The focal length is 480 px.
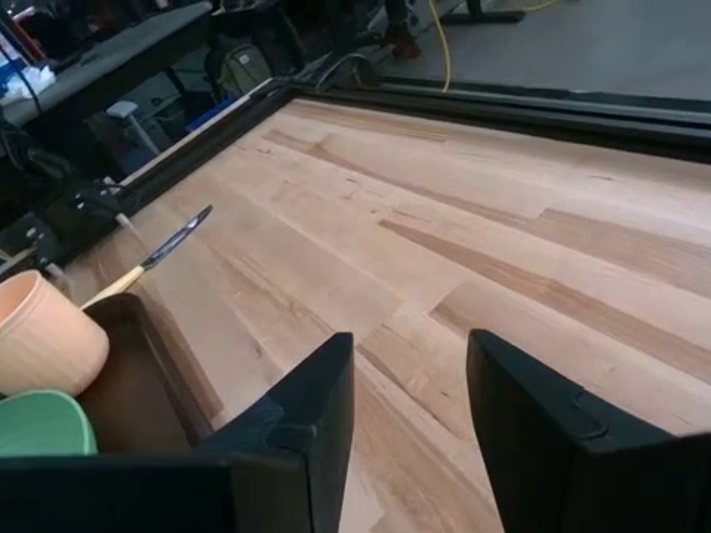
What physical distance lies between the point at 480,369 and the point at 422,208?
0.308 metres

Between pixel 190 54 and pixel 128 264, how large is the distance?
0.645 metres

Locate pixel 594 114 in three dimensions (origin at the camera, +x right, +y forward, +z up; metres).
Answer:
(0.177, 0.351, 0.112)

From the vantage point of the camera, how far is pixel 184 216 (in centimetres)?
59.4

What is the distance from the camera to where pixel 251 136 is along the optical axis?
2.304 feet

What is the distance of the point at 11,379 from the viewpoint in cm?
36.0

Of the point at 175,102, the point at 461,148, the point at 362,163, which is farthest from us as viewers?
the point at 175,102

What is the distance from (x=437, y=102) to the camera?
19.15 inches

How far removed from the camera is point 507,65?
2673mm

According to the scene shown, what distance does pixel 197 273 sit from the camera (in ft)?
1.558

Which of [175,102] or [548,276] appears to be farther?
[175,102]

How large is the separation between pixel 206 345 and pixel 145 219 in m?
0.331

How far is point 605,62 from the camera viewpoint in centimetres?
226.6

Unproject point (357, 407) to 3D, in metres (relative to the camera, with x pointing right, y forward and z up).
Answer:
(0.001, 0.276, -0.081)

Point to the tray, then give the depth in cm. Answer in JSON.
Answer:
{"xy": [147, 393], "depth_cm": 36.6}

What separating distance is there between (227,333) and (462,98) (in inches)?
12.11

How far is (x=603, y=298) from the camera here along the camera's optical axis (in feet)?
0.844

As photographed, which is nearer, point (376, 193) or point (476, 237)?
point (476, 237)
